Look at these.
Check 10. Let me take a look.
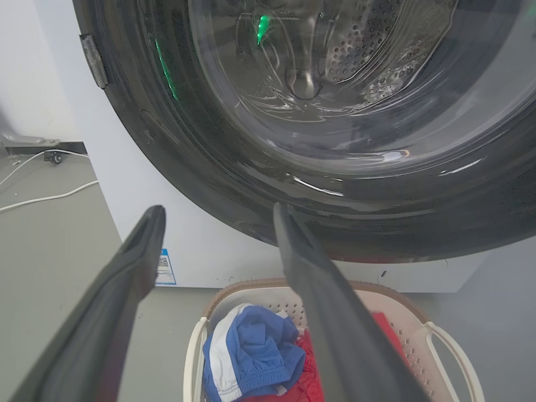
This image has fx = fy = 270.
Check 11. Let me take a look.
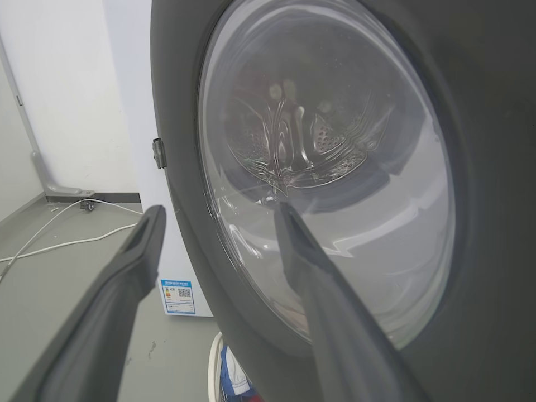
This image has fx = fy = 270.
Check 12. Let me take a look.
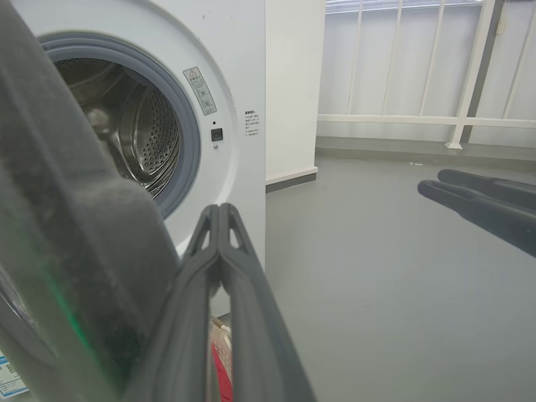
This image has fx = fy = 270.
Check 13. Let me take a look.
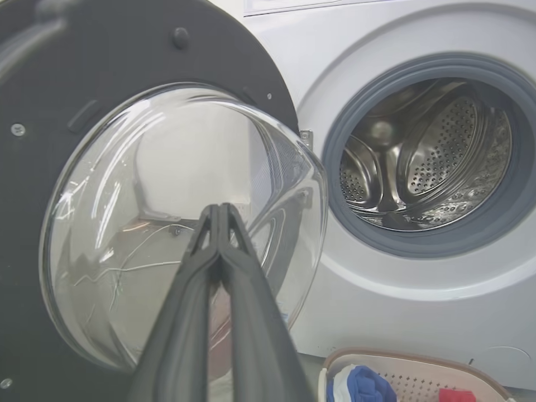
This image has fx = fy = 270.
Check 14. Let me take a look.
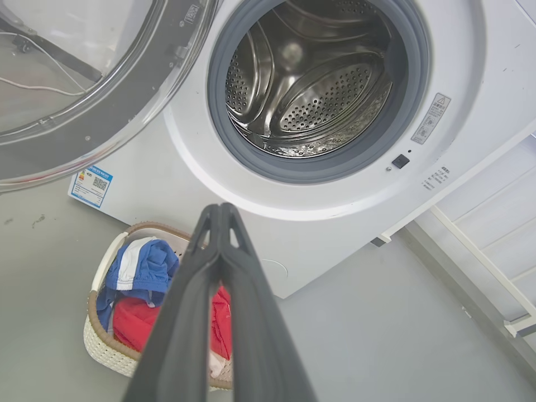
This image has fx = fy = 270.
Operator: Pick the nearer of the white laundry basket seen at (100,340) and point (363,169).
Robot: the white laundry basket seen at (100,340)
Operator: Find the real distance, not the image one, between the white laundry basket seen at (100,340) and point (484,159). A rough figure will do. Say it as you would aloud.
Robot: twenty-six inches
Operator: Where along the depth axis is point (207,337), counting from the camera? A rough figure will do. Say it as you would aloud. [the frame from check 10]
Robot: thirteen inches
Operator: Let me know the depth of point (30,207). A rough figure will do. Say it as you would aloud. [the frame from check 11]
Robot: forty inches
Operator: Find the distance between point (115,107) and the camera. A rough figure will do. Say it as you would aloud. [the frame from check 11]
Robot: thirty-seven inches
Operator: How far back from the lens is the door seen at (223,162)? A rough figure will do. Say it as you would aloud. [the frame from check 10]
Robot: twelve inches
